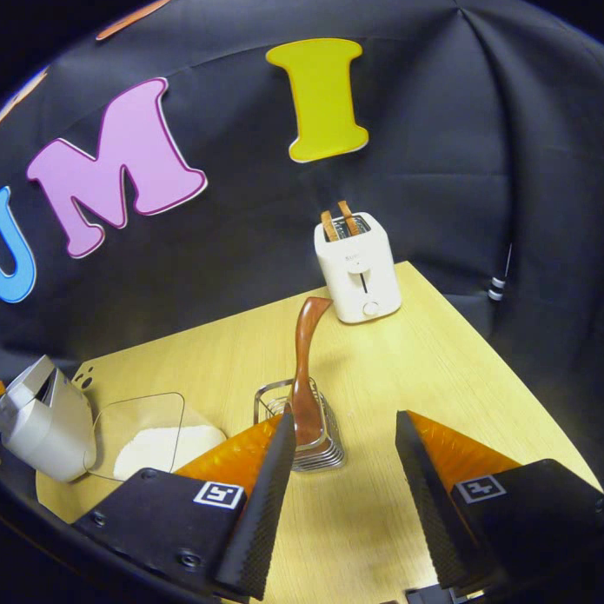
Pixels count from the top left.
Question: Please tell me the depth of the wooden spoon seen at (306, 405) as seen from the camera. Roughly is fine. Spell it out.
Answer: Two hundred forty millimetres

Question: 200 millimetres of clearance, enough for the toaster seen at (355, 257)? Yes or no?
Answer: Yes

